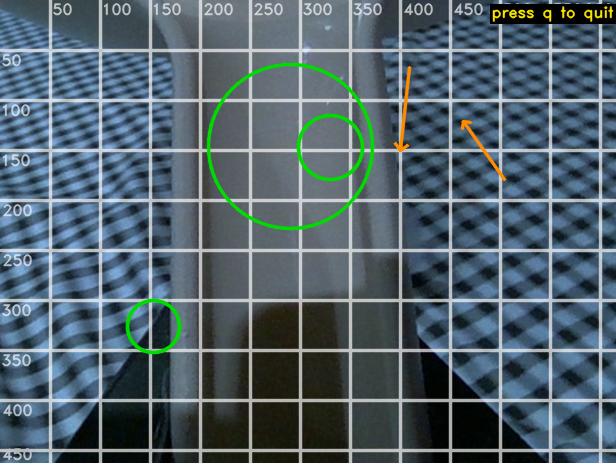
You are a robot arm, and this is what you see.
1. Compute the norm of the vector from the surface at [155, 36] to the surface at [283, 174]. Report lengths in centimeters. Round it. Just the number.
3
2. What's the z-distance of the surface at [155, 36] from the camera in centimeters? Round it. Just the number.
10
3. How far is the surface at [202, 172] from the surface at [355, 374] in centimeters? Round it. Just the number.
3
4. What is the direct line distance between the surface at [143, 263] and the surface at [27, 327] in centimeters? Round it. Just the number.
9
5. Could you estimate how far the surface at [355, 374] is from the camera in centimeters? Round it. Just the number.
8
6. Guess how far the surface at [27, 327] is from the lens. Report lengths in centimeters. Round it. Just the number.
42
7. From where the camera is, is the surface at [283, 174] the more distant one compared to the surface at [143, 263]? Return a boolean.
false
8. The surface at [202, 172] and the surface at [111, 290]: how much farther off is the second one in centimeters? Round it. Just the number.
36
